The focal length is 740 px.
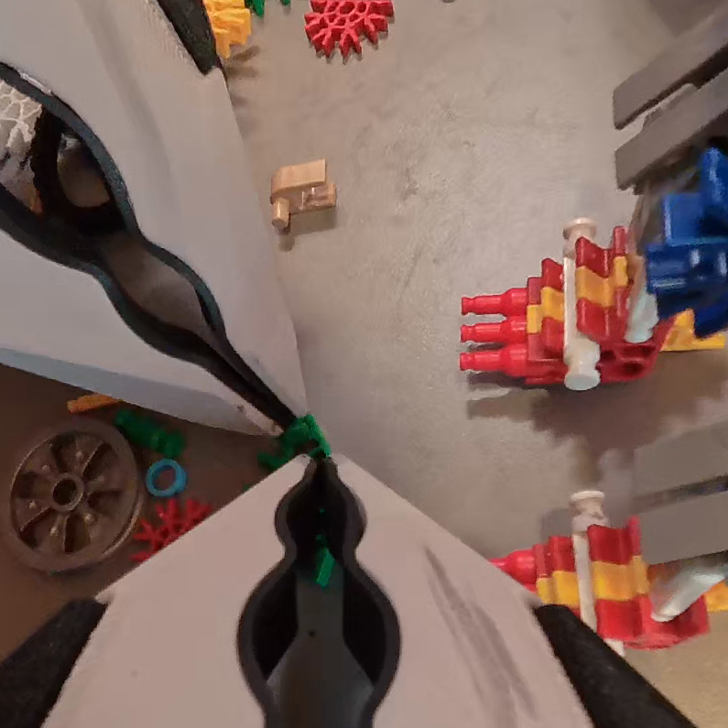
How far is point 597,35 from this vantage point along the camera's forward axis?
0.645ft

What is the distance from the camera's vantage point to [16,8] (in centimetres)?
11.2

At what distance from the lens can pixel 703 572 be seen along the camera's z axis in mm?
87

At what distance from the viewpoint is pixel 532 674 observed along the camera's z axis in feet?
0.263

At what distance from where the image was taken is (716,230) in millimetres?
83

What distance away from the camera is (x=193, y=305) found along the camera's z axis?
0.191 m

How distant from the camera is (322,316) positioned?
18.1 centimetres

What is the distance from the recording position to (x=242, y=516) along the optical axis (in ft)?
0.362

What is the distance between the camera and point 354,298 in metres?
0.181
